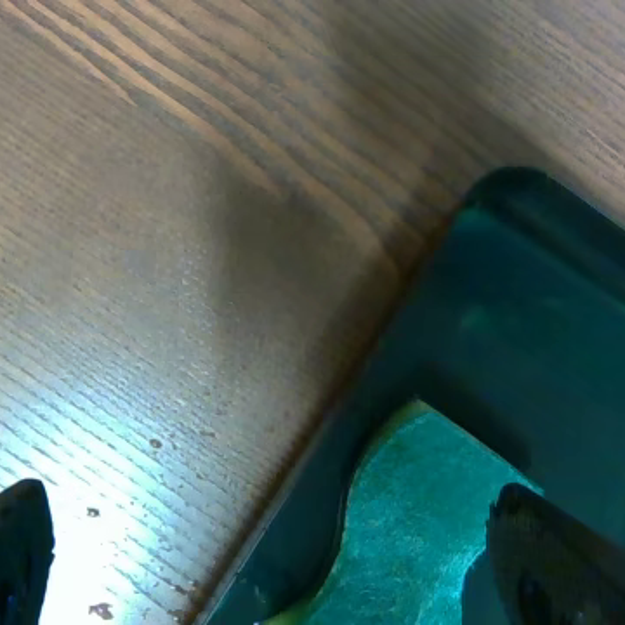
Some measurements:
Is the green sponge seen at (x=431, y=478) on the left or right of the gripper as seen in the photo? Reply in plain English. The side of the gripper that the green sponge seen at (x=431, y=478) is on is the right.
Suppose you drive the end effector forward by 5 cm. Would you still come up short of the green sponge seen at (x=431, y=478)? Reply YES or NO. YES
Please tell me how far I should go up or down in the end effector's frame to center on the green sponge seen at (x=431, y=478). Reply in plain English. The TCP, moving up or down in the tool frame to center on the green sponge seen at (x=431, y=478), needs to go 8.4 cm down.
